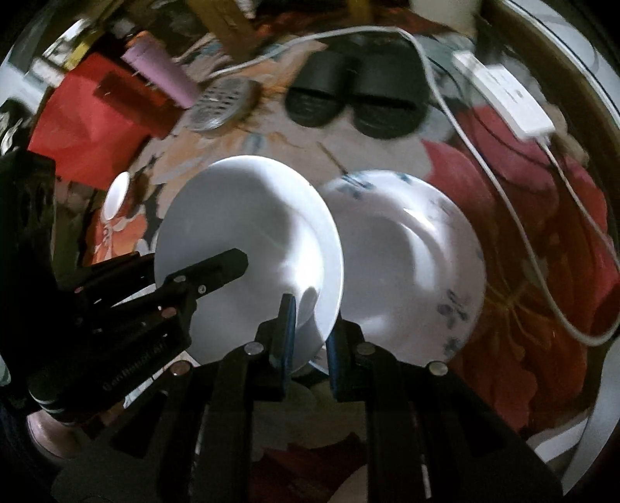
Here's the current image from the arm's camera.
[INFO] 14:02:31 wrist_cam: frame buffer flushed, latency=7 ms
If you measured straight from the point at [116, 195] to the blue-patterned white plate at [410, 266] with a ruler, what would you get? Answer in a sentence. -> A string stretched from the point at [116, 195] to the blue-patterned white plate at [410, 266] would measure 0.597 metres.
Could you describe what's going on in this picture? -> A black gripper is holding a plain white dish tilted up over a colourful cloth-like surface, where other everyday things are scattered around. Another gripper's black jaws reach in from the bottom of the view.
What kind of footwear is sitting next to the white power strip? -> Slippers
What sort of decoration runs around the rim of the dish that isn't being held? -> Small blue floral sprigs
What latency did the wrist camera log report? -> 7 ms
